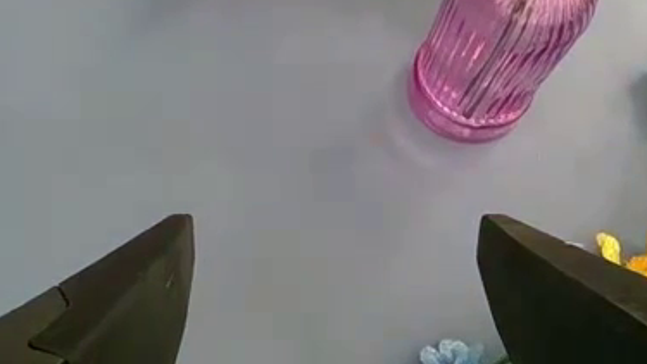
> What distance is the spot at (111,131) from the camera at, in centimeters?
~28.6cm
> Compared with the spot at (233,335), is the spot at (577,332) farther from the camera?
No
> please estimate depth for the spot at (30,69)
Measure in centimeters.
~29.6cm
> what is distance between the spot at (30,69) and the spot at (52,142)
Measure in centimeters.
~4.9cm
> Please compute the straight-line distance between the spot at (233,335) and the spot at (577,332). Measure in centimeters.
~19.4cm
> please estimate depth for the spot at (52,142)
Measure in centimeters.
~28.0cm
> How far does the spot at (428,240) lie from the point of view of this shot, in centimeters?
~27.6cm
